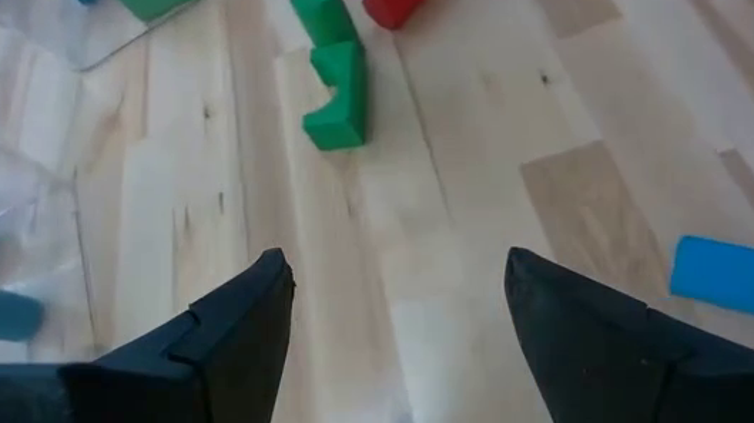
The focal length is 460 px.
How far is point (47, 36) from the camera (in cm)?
45.3
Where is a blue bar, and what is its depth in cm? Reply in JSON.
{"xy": [737, 277], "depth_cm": 18.8}
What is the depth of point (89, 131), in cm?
37.5
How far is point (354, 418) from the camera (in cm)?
22.4
